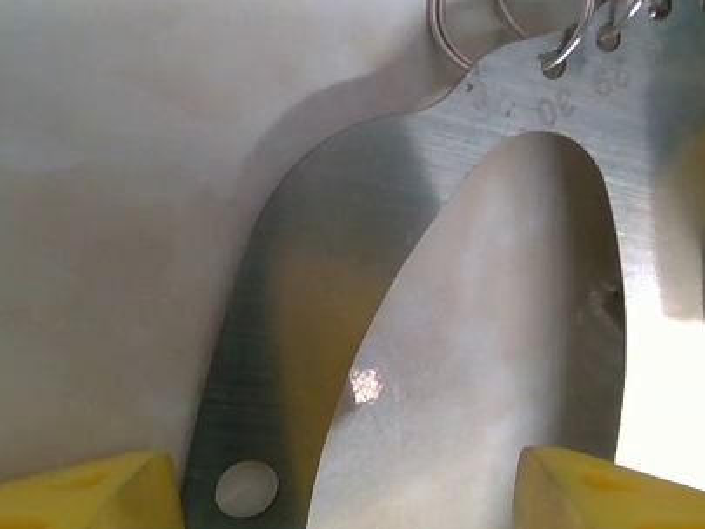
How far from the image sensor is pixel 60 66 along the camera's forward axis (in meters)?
0.077

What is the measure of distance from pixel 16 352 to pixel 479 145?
0.074 m

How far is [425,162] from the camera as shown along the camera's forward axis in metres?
0.106

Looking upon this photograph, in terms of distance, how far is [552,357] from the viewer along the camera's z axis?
0.421 feet

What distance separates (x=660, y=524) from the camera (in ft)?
0.243

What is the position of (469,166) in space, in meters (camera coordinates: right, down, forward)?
(0.019, -0.016, 0.111)

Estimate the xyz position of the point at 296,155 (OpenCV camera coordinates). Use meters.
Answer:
(-0.008, -0.015, 0.095)

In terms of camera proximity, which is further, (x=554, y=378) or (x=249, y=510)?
(x=554, y=378)

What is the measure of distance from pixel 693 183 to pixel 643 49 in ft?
0.092

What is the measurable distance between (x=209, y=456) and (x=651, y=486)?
56mm

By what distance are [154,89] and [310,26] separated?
0.024 m

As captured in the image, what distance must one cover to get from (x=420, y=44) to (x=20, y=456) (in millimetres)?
78

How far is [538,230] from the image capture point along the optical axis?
0.121 m

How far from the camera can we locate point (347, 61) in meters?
0.096

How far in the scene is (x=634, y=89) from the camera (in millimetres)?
123

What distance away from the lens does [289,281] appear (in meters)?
0.097

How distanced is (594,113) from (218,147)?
68 millimetres

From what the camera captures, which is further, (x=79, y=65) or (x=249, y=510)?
(x=249, y=510)

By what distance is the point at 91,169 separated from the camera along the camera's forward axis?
8.1 cm

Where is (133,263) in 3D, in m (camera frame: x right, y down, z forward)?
(-0.028, 0.000, 0.085)

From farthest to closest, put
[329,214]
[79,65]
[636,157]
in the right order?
[636,157]
[329,214]
[79,65]

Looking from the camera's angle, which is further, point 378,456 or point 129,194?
point 378,456

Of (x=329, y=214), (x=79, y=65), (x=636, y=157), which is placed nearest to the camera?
(x=79, y=65)
